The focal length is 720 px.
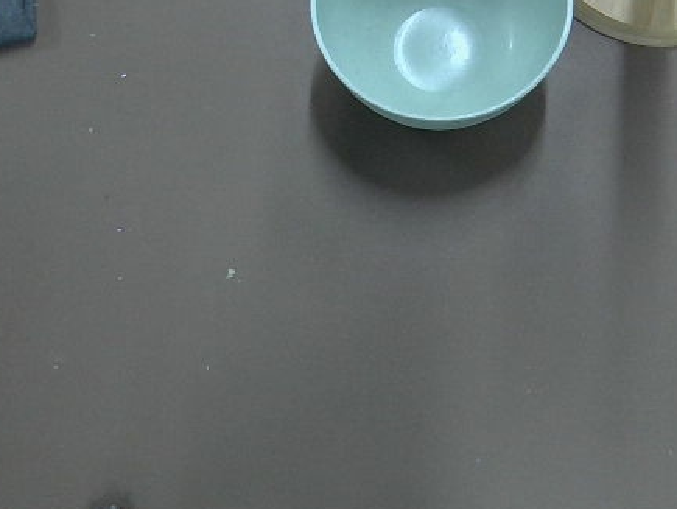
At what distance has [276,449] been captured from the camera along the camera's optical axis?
0.38 meters

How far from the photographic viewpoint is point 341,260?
39.9cm

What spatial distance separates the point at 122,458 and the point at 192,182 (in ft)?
0.50

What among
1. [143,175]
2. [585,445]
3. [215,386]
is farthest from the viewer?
[143,175]

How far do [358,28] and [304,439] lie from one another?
22.5cm

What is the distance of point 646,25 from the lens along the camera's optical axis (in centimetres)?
39.4

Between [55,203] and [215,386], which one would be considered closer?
[215,386]

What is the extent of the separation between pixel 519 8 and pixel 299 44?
129mm

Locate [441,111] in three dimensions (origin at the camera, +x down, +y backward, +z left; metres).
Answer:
(-0.079, -0.392, -0.057)

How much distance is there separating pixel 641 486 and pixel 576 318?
3.54 inches

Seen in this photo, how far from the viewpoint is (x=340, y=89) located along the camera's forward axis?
1.374ft

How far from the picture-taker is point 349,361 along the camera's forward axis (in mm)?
388

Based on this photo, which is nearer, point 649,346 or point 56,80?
point 649,346

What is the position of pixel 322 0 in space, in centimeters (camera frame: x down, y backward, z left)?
(-13.2, -37.3, 0.8)

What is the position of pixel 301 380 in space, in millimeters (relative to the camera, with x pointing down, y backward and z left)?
(67, -389, 20)

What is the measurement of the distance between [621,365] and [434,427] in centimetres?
10.4

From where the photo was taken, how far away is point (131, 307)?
40.8 centimetres

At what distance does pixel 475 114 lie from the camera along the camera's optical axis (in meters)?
0.35

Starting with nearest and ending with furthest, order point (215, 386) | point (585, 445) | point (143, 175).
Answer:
point (585, 445) < point (215, 386) < point (143, 175)

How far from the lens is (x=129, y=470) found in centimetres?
39.1

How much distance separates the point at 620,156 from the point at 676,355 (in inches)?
4.45

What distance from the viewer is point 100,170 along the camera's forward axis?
42.6 cm

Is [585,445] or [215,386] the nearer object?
[585,445]
